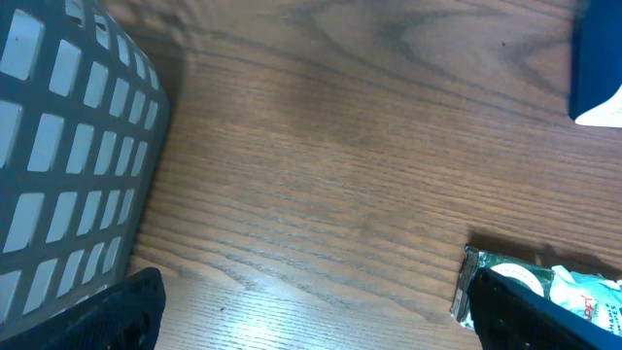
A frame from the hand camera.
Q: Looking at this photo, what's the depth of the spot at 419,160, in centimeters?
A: 28.1 centimeters
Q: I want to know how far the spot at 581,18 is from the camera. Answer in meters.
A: 0.287 meters
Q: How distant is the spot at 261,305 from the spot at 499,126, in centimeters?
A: 26.4 centimeters
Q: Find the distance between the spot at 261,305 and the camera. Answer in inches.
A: 10.8 inches
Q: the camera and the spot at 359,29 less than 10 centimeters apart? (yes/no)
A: No
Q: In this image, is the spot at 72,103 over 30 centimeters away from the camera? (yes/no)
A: No
